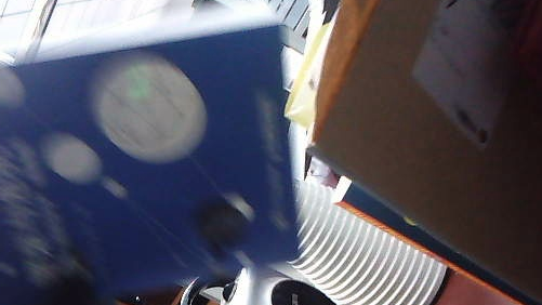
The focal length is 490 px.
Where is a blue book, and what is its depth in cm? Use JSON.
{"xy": [130, 156], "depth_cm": 29.3}
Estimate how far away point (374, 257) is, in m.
0.56
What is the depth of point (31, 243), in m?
0.32
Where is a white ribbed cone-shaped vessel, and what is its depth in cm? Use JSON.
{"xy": [384, 281], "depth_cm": 56.1}
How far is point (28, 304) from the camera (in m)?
0.33
